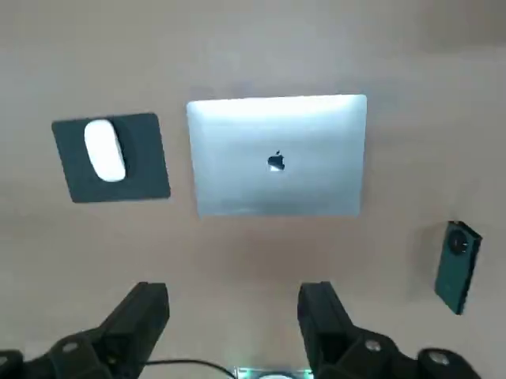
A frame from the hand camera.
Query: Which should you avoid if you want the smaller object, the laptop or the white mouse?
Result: The laptop
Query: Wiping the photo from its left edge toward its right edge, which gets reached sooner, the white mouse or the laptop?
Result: The white mouse
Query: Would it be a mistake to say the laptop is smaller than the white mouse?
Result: Yes
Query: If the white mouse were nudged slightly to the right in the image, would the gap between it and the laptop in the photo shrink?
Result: Yes
